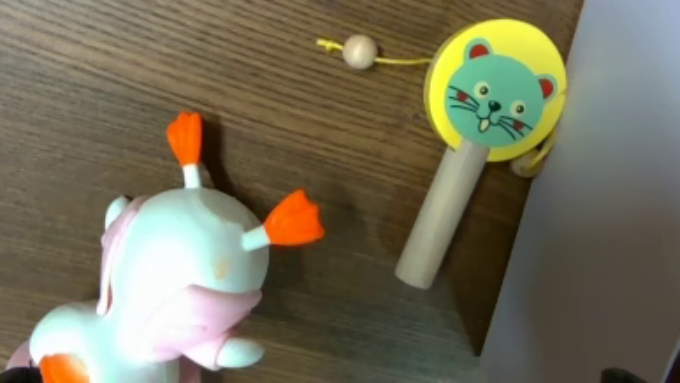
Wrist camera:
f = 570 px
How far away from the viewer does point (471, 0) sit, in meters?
0.200 meters

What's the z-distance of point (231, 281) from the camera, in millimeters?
176 millimeters

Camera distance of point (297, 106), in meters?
0.205 meters

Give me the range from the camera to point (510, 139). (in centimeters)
20.7 centimeters

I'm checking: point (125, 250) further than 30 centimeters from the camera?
No

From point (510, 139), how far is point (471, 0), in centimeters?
5.1 centimeters

